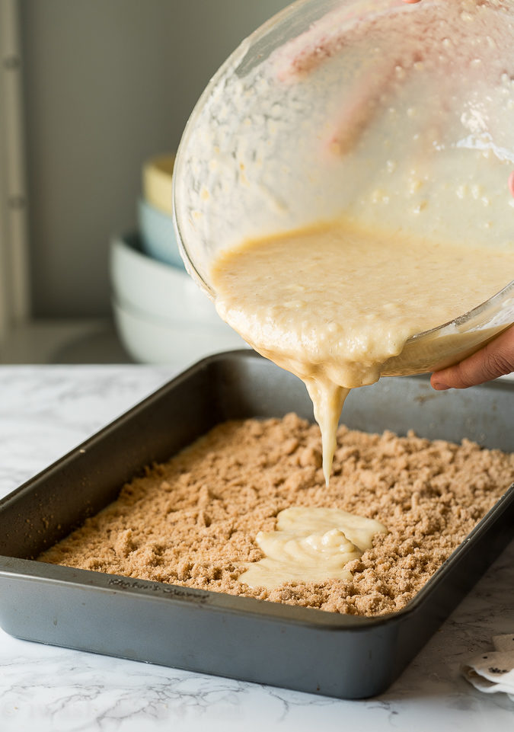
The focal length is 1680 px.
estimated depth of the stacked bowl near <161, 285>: 147 cm
